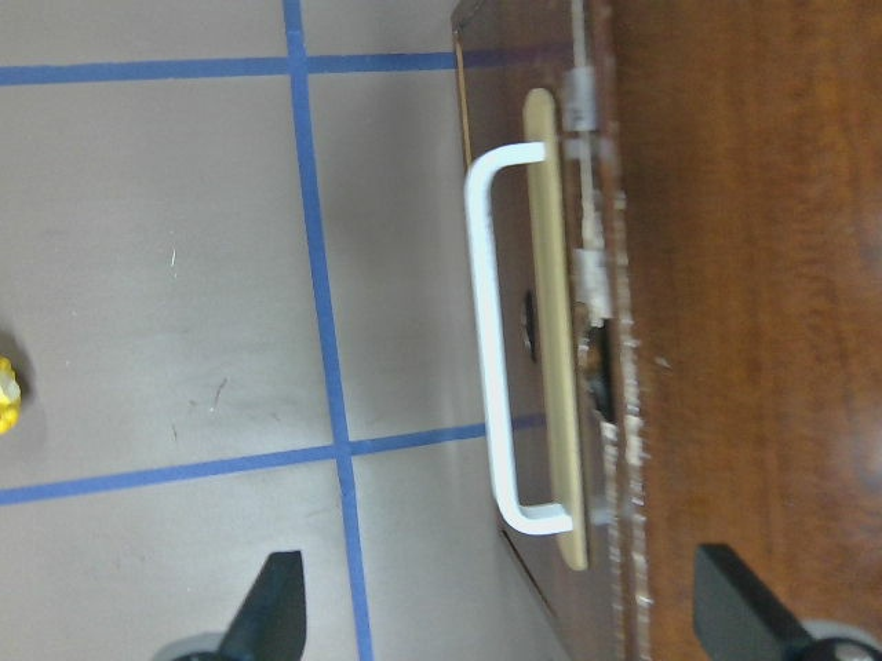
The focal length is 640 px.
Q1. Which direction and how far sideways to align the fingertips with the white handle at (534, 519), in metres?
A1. Right by 0.025 metres.

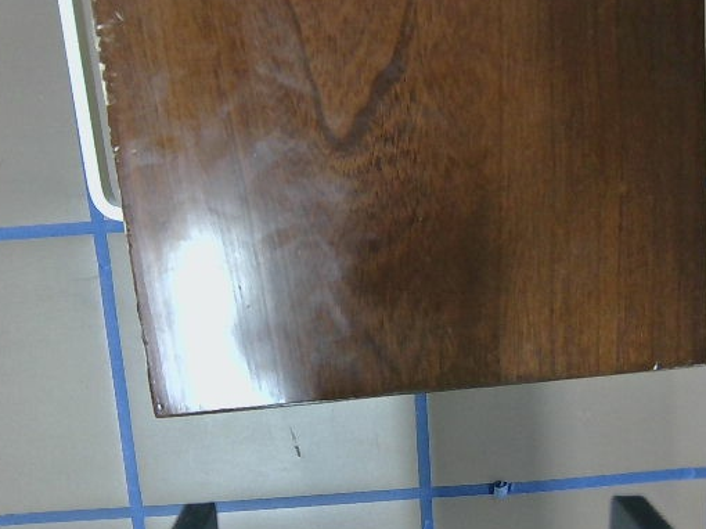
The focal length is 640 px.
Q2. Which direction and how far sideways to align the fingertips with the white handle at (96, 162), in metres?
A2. Left by 0.151 metres.

